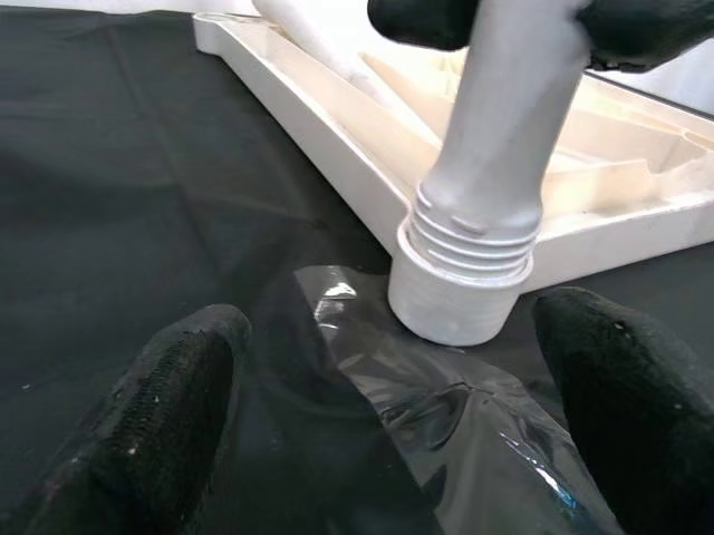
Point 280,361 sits 6.7in from the camera.
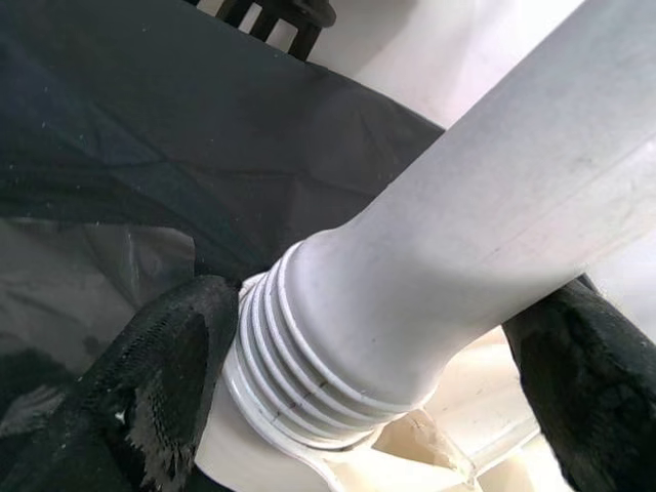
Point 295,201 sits 10.0in from the camera.
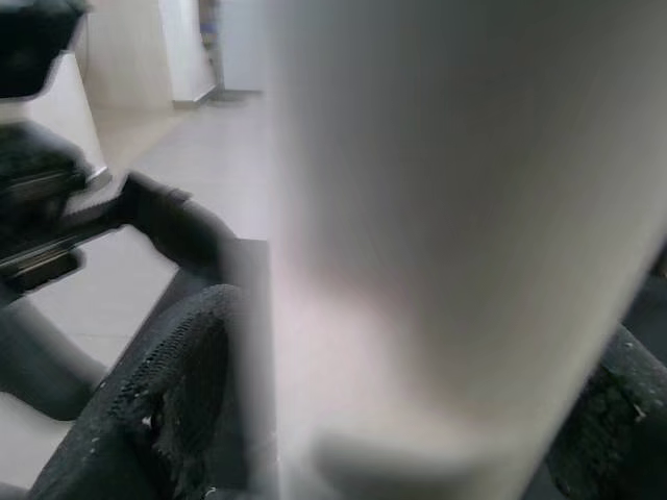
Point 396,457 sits 2.6in from the camera.
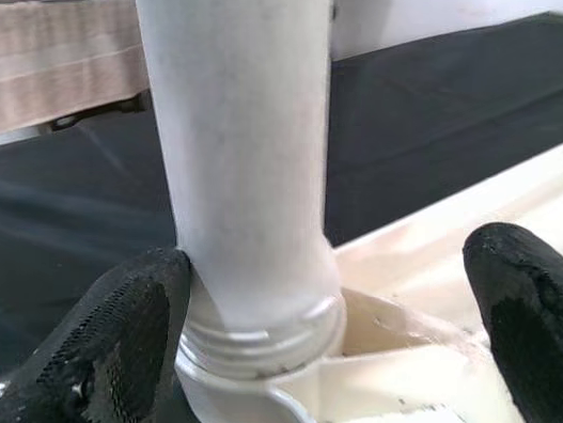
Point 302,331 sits 4.2in from the camera.
